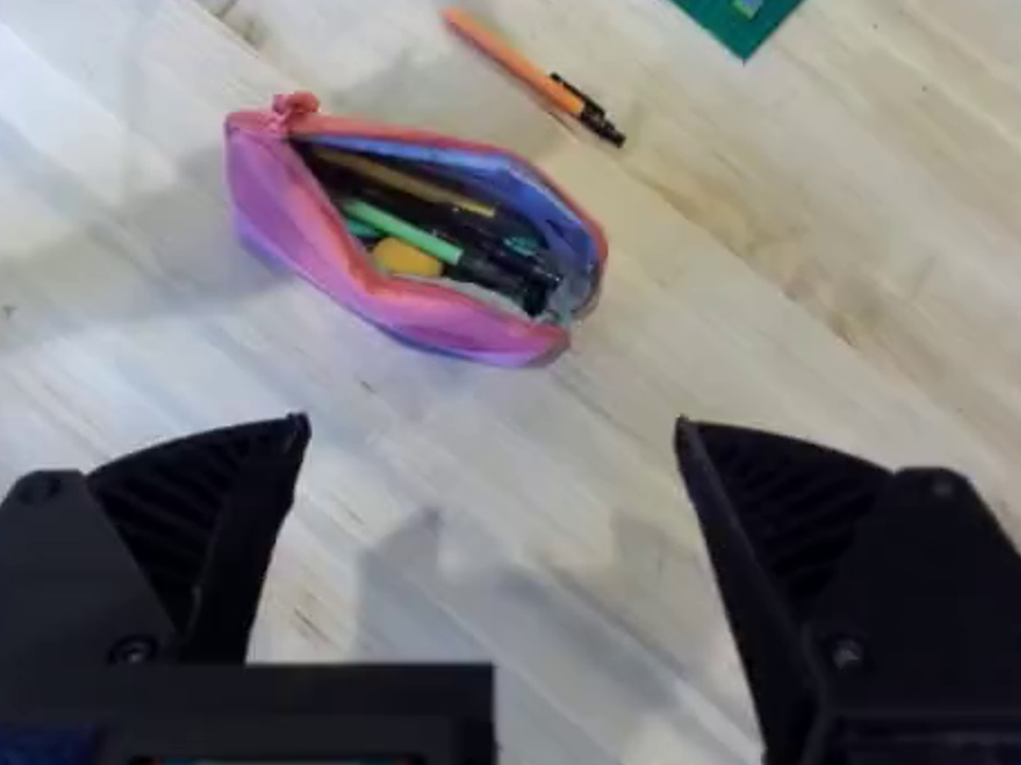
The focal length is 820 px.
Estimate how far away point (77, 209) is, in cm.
50.1
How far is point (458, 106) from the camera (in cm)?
52.7
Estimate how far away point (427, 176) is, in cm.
47.8
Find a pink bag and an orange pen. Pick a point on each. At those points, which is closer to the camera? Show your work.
Pink bag: pixel (465, 324), depth ≈ 42.4 cm
Orange pen: pixel (559, 93), depth ≈ 52.4 cm
Depths: 42.4 < 52.4
Answer: pink bag
